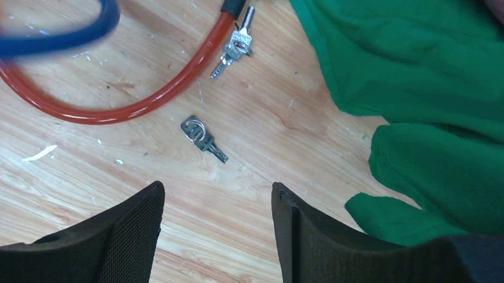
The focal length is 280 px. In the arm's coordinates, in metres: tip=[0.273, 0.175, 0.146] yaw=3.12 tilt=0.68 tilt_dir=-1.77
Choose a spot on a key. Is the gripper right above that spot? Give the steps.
Key: pixel (204, 139)
Going straight down, the gripper lands at: (205, 147)
Offset right in the picture ≈ -0.001 m
Offset up in the picture ≈ 0.008 m
Picture right, in the arm's axes = (cos(yaw), sin(yaw)) = (cos(3.12), sin(3.12)) = (-1.000, 0.022)
Picture up, in the arm's axes = (-sin(yaw), cos(yaw)) = (-0.022, -1.000)
Move = offset right × picture right + offset up × picture up = -0.001 × (-1.000, 0.022) + 0.008 × (-0.022, -1.000) = (0.001, -0.008) m
Target = tip + move = (0.273, 0.175) + (0.001, -0.008) = (0.274, 0.167) m
Length of the move = √(0.001² + (-0.008)²) = 0.008 m
Lined up (within 0.02 m)? 0.008 < 0.02, so yes
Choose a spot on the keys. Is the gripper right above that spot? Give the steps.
Keys: pixel (235, 46)
Going straight down, the gripper lands at: (205, 147)
Offset right in the picture ≈ 0.028 m
Offset up in the picture ≈ 0.094 m
Picture right, in the arm's axes = (cos(yaw), sin(yaw)) = (cos(3.12), sin(3.12)) = (-1.000, 0.022)
Picture up, in the arm's axes = (-sin(yaw), cos(yaw)) = (-0.022, -1.000)
Move = offset right × picture right + offset up × picture up = 0.028 × (-1.000, 0.022) + 0.094 × (-0.022, -1.000) = (-0.030, -0.093) m
Target = tip + move = (0.273, 0.175) + (-0.030, -0.093) = (0.243, 0.082) m
Length of the move = √((-0.030)² + (-0.093)²) = 0.098 m
Lined up (within 0.02 m)? 0.098 ≥ 0.02, so no
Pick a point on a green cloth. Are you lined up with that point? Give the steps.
Green cloth: pixel (409, 77)
Going straight down, the gripper lands at: (205, 147)
Offset right in the picture ≈ 0.198 m
Offset up in the picture ≈ 0.069 m
Picture right, in the arm's axes = (cos(yaw), sin(yaw)) = (cos(3.12), sin(3.12)) = (-1.000, 0.022)
Picture up, in the arm's axes = (-sin(yaw), cos(yaw)) = (-0.022, -1.000)
Move = offset right × picture right + offset up × picture up = 0.198 × (-1.000, 0.022) + 0.069 × (-0.022, -1.000) = (-0.200, -0.065) m
Target = tip + move = (0.273, 0.175) + (-0.200, -0.065) = (0.073, 0.110) m
Length of the move = √((-0.200)² + (-0.065)²) = 0.210 m
Lined up (within 0.02 m)? 0.210 ≥ 0.02, so no
